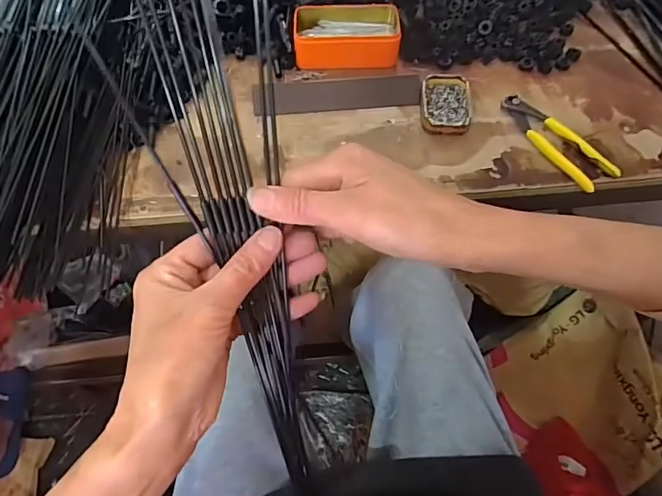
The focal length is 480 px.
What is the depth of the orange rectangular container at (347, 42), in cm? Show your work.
Edges: (293, 38), (401, 35)
Real size parallel to the image plane ≈ 15.1 cm
Size in pixels = √((401 − 293)² + (38 − 35)²) = 108 px
Distance from the camera = focal length × real size / size in pixels = 480 × 15.1 / 108 = 67.1 cm
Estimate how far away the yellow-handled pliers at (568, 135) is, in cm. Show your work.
Edges: (511, 94), (610, 176)
Real size parallel to the image plane ≈ 15.8 cm
Size in pixels = √((610 − 511)² + (176 − 94)²) = 129 px
Distance from the camera = focal length × real size / size in pixels = 480 × 15.8 / 129 = 58.8 cm
